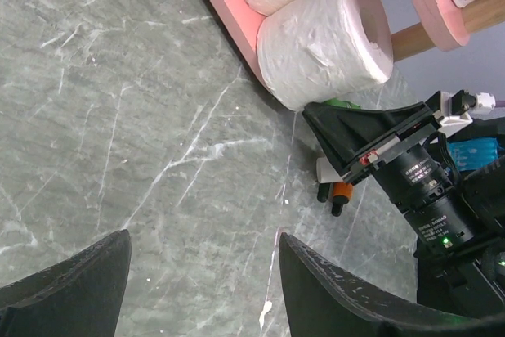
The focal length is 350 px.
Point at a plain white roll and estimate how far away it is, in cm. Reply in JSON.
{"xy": [324, 37], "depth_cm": 32.1}
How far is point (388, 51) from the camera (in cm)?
36.7
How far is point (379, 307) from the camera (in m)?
0.07
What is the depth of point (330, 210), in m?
0.50
